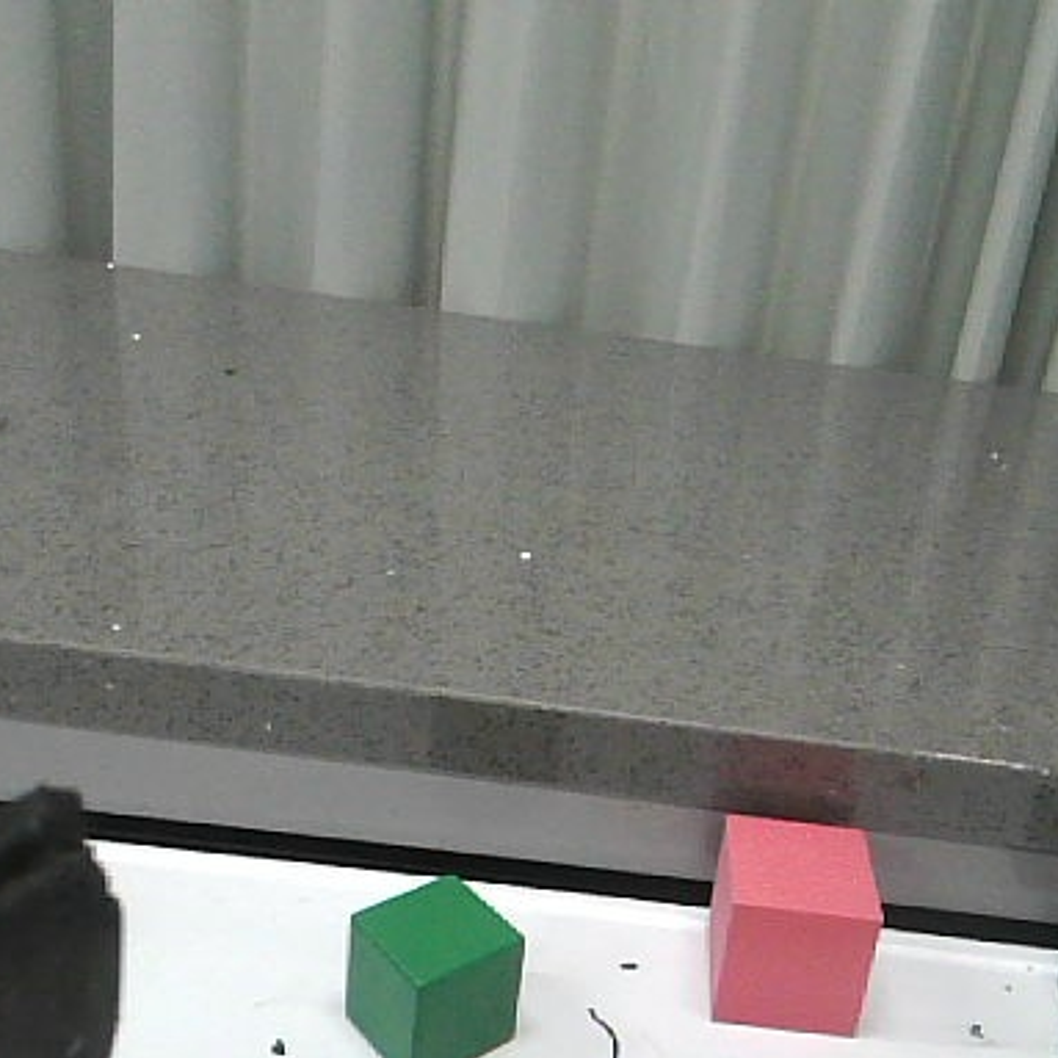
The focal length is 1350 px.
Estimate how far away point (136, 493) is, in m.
0.718
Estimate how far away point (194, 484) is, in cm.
73.9
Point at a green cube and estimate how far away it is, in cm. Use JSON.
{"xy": [437, 959], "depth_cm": 49.1}
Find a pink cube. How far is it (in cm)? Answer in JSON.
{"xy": [799, 904], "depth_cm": 52.7}
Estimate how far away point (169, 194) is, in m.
1.103
